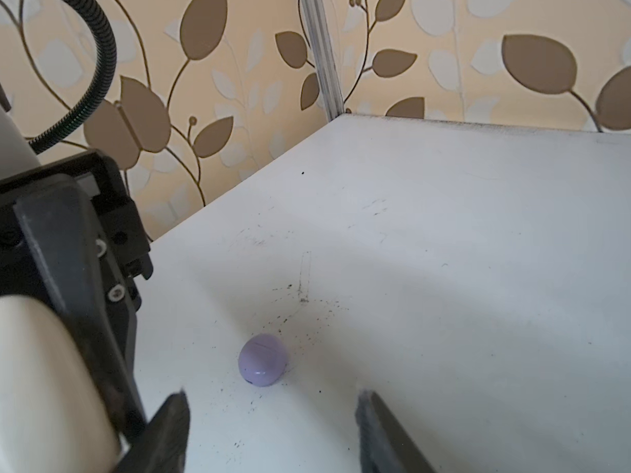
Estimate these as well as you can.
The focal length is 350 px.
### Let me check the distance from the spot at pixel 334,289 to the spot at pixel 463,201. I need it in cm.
Straight line: 21.0 cm.

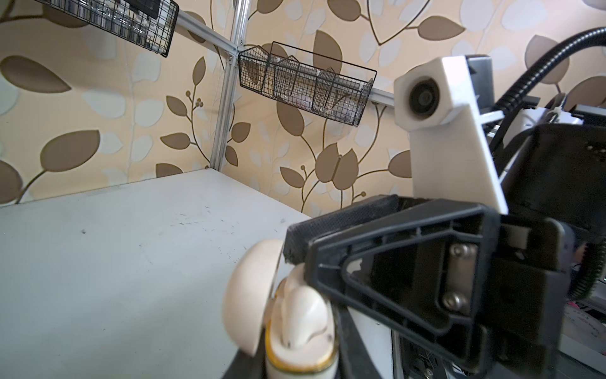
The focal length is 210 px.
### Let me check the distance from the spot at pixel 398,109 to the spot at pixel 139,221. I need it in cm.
Straight line: 53.1 cm.

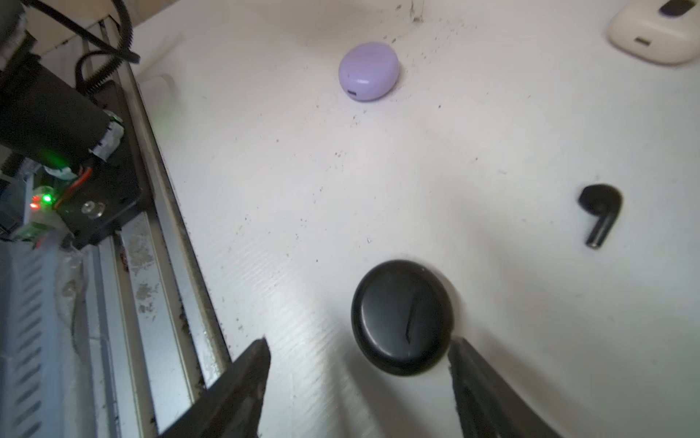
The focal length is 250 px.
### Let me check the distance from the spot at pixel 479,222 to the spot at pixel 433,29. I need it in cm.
Straight line: 18.0 cm.

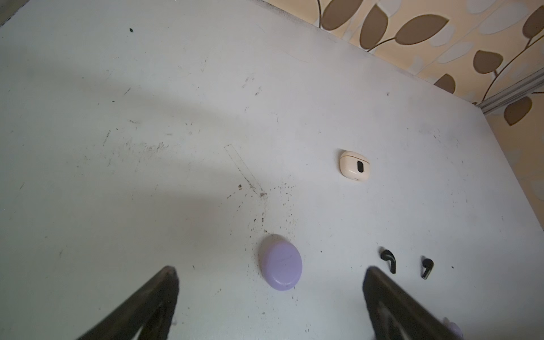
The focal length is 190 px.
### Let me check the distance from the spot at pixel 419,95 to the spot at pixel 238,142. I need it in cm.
Straight line: 56.0 cm.

